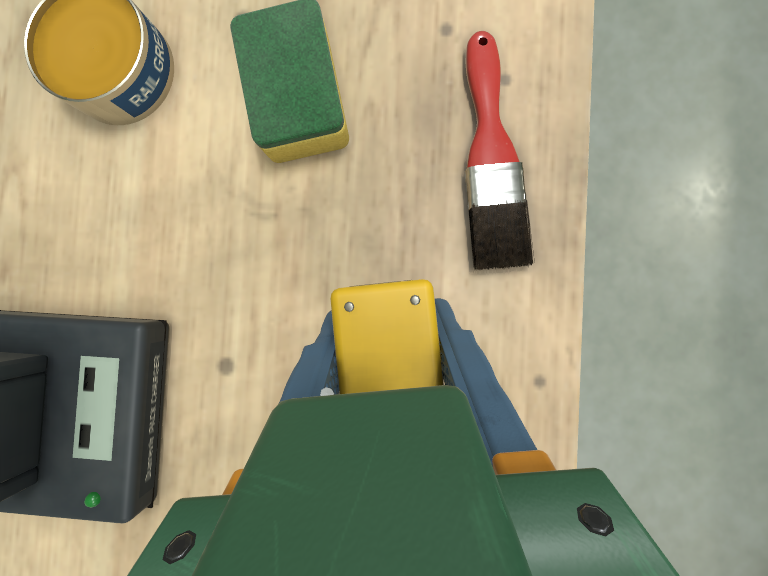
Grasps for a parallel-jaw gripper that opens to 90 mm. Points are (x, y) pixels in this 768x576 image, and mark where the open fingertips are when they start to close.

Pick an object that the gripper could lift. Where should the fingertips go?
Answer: [[450, 157], [528, 147]]

